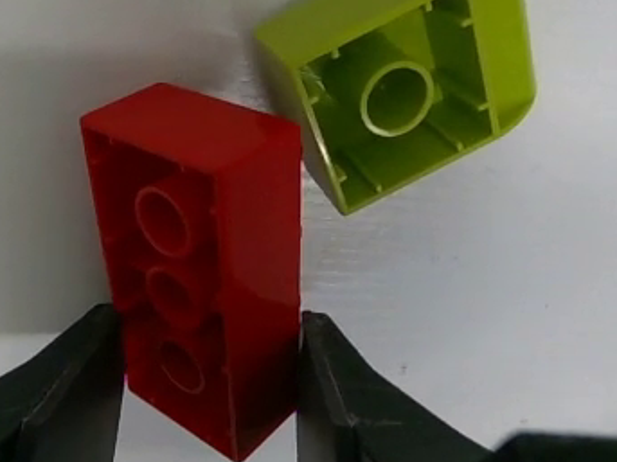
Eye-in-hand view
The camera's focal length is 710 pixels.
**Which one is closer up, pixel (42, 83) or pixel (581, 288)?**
pixel (42, 83)

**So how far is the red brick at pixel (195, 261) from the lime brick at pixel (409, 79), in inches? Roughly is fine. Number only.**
2

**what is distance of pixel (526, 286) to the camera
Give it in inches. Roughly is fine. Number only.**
7

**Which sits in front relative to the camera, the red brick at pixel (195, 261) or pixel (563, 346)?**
red brick at pixel (195, 261)

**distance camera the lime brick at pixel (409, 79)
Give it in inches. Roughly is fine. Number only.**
5

